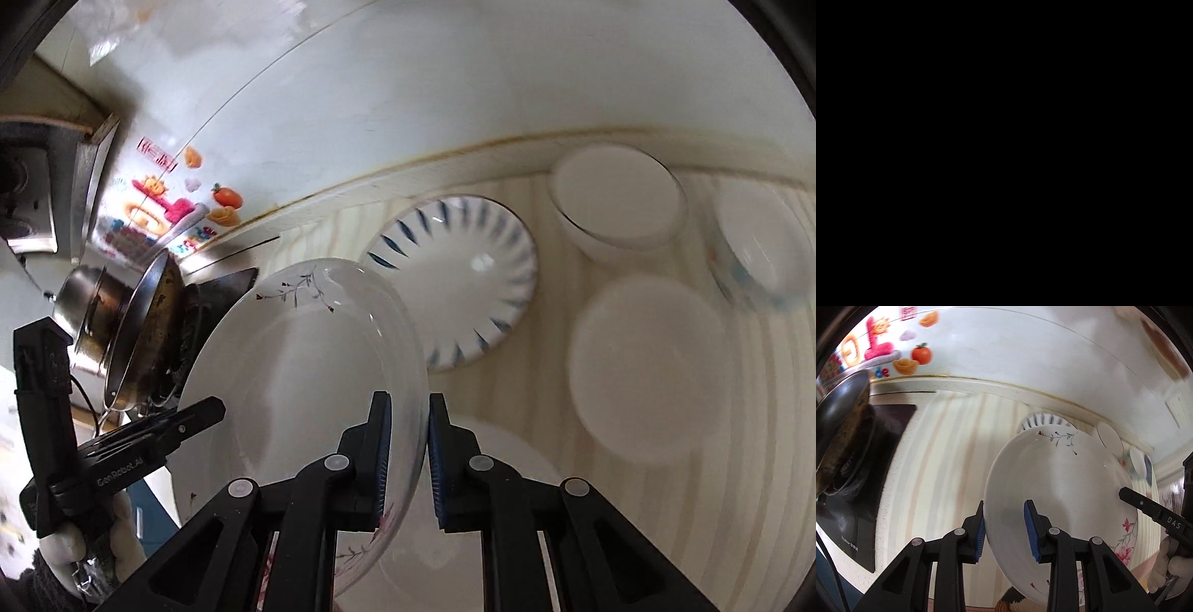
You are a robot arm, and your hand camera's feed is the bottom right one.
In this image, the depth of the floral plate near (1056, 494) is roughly 158 mm.
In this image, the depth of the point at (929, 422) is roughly 268 mm.
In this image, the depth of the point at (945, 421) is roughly 276 mm.
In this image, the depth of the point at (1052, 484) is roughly 159 mm.
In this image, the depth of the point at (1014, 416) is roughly 318 mm.
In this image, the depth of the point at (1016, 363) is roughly 257 mm.
